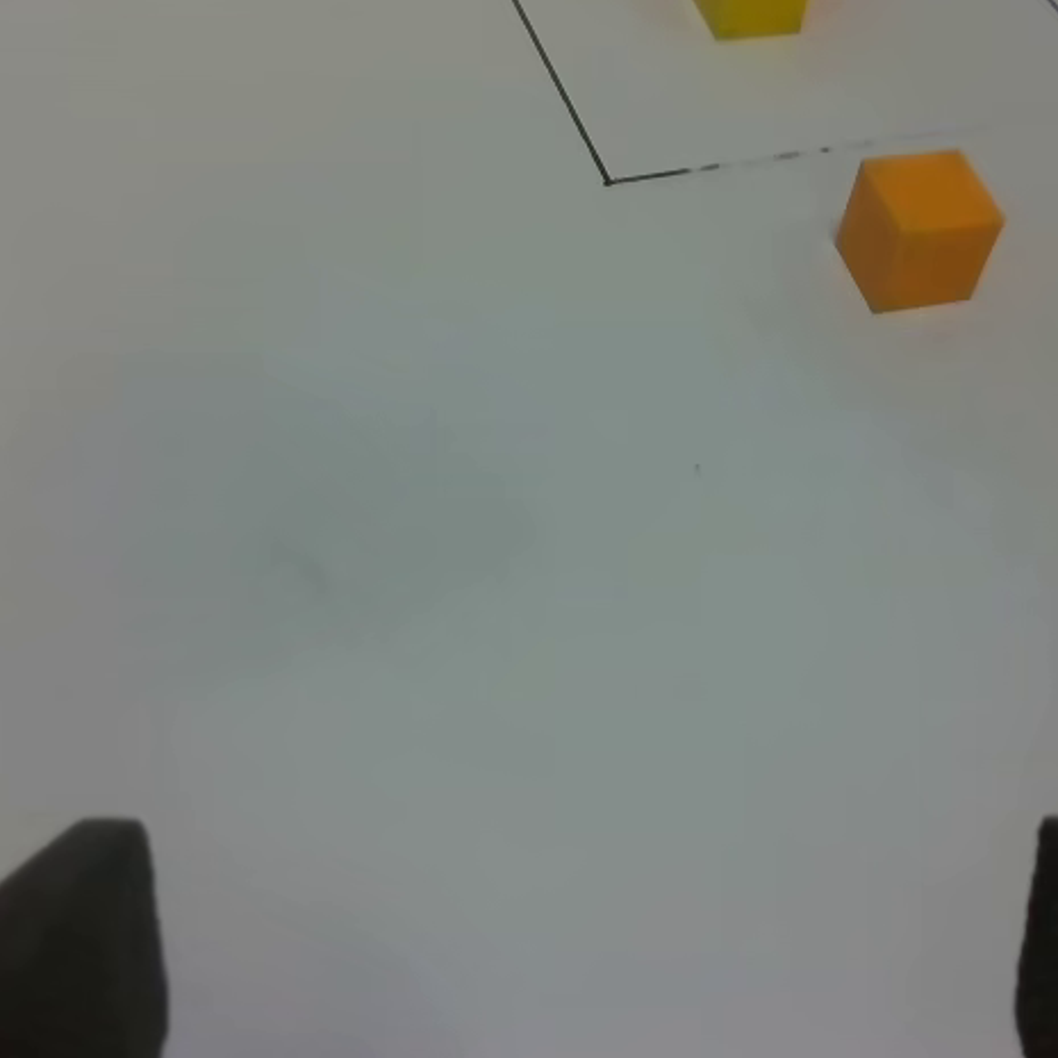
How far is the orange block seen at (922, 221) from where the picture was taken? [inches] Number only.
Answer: 18.8
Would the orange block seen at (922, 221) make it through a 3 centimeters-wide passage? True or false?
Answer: False
